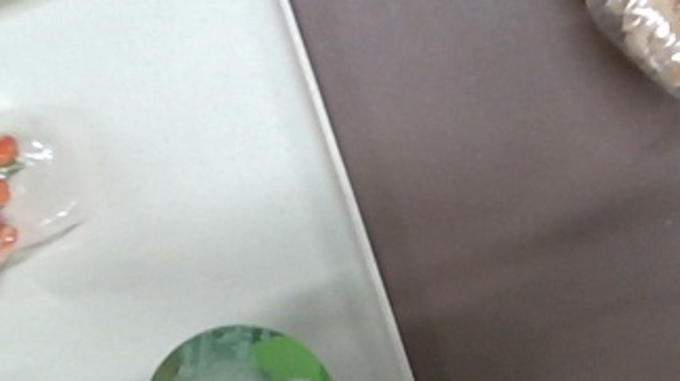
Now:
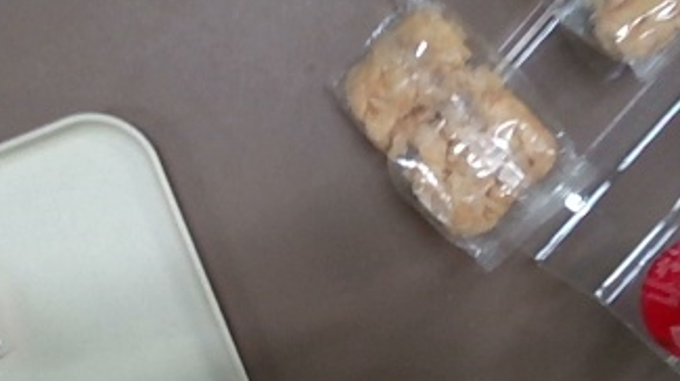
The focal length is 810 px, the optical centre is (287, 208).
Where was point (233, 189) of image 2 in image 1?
[372, 28]
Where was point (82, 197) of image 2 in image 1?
[183, 30]
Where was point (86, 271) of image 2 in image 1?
[184, 123]
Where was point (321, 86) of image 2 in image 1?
out of view
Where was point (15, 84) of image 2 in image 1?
out of view
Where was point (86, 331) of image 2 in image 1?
[180, 199]
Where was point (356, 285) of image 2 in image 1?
[522, 160]
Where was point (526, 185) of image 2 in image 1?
out of view
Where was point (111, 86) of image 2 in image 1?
out of view
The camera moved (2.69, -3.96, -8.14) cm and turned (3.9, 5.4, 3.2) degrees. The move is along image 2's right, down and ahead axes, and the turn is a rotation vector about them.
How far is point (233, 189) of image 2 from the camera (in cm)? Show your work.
Match in image 1: (372, 28)
Lens distortion: small
Without the rotation = (372, 28) rotated by (-3.9, -5.4, -3.2) degrees = (286, 84)
Shift in y = 84 - 189 = -105 px
Pixels from centre = 84 - 208 = -124 px
Depth = (focal length * move down - pixels from centre * move ahead) / shift = (810 * (-3.96) - (-124) * (-8.14)) / (-105) = (-3207.6 - 1009.36) / (-105) = -4216.96 / (-105) = 40.2 cm
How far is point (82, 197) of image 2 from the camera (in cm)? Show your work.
Match in image 1: (183, 30)
Lens distortion: small
Without the rotation = (183, 30) rotated by (-3.9, -5.4, -3.2) degrees = (98, 93)
Shift in y = 93 - 197 = -104 px
Pixels from centre = 93 - 208 = -115 px
Depth = (focal length * move down - pixels from centre * move ahead) / shift = (810 * (-3.96) - (-115) * (-8.14)) / (-104) = (-3207.6 - 936.1) / (-104) = -4143.7 / (-104) = 39.8 cm
